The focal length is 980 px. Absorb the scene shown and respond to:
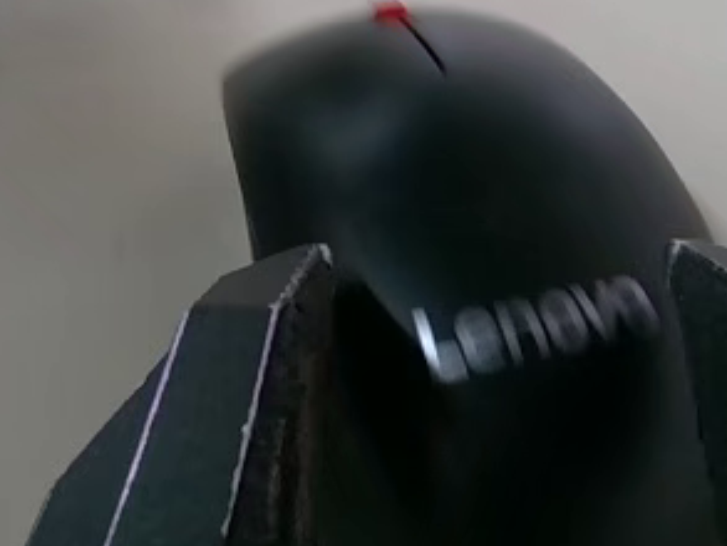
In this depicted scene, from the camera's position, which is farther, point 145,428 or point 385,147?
point 385,147

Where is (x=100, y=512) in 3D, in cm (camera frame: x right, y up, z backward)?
(-1.6, -1.5, -6.3)

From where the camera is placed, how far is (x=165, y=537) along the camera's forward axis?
2.41 inches

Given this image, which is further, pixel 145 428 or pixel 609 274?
pixel 609 274

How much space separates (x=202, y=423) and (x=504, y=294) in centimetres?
4.9

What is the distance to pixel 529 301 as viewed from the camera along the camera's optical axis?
107 millimetres

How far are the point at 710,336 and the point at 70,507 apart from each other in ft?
0.196

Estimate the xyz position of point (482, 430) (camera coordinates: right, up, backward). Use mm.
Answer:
(12, -16, -101)

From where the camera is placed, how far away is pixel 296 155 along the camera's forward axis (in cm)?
13.8

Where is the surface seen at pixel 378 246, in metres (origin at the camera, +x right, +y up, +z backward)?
(0.002, 0.003, -0.117)

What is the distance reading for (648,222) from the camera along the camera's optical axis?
12.2 centimetres

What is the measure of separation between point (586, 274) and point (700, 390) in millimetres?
20

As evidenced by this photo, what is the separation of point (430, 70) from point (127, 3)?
125 mm

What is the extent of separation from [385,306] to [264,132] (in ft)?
0.158

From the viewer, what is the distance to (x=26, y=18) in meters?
0.235

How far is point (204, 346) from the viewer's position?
7.4 cm

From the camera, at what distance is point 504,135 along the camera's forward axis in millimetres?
127

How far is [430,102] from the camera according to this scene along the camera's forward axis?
0.132 metres

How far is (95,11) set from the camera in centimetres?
23.5
